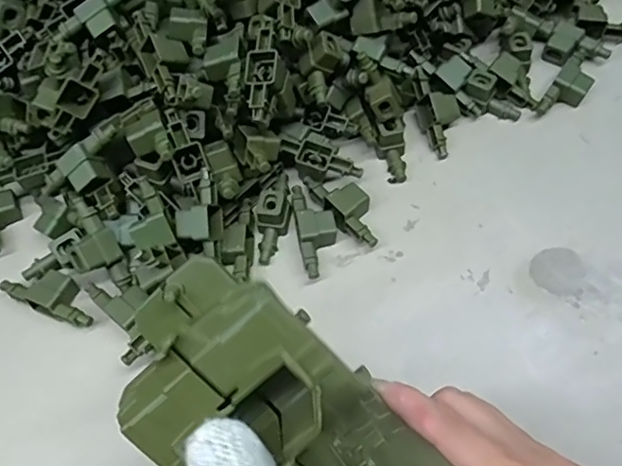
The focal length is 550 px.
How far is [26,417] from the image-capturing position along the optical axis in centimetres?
32.7

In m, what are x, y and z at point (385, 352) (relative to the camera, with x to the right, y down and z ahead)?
(0.045, 0.073, 0.338)

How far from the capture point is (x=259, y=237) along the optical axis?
372mm

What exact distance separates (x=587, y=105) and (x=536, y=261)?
0.141 m

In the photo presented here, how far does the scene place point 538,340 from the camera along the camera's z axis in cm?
32.9

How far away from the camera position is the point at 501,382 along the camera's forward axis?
12.73 inches

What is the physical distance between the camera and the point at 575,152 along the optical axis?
0.389m

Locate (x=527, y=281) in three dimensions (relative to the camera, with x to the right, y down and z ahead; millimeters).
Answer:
(137, 30, 347)

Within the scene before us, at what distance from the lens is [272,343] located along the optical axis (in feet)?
0.657

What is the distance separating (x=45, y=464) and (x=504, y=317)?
281 millimetres

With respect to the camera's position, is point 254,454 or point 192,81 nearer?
point 254,454

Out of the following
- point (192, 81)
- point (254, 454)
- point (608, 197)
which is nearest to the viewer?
point (254, 454)

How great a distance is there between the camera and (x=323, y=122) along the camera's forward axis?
388 mm

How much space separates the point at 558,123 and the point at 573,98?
21mm

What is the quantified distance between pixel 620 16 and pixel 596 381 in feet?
0.918

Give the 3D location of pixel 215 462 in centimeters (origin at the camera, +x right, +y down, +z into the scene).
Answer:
(-3.3, 8.0, 19.1)

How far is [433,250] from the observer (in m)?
0.361

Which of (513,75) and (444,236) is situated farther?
(513,75)

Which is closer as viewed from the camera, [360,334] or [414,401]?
[414,401]

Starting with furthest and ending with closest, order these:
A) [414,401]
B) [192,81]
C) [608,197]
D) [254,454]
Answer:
1. [608,197]
2. [192,81]
3. [414,401]
4. [254,454]

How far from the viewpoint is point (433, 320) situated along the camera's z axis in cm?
34.0

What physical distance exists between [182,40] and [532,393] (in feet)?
1.016

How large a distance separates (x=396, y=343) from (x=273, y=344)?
156mm
